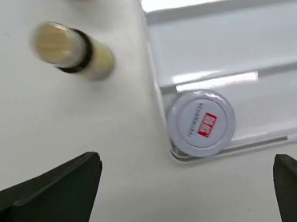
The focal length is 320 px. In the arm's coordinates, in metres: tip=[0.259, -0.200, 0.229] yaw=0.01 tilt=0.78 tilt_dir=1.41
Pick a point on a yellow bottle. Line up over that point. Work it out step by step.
Yellow bottle: at (73, 50)
Going straight down, the gripper lands at: (167, 126)
Gap right in the image ~ -0.066 m
Gap up in the image ~ 0.059 m
Image right, in the arm's axes = (cos(yaw), sin(yaw)) = (cos(0.01), sin(0.01)) = (1.000, 0.010)
Image up, in the arm's axes = (-sin(yaw), cos(yaw)) = (-0.010, 1.000)
Move = gap right * image right + gap up * image up = -0.066 * (1.000, 0.010) + 0.059 * (-0.010, 1.000) = (-0.067, 0.058) m
Target = tip + move = (0.259, -0.200) + (-0.067, 0.058) = (0.192, -0.142) m
Length of the move = sqrt((-0.067)**2 + 0.058**2) = 0.089 m
Lined up to begin with (within 0.02 m)? 0.089 >= 0.02, so no
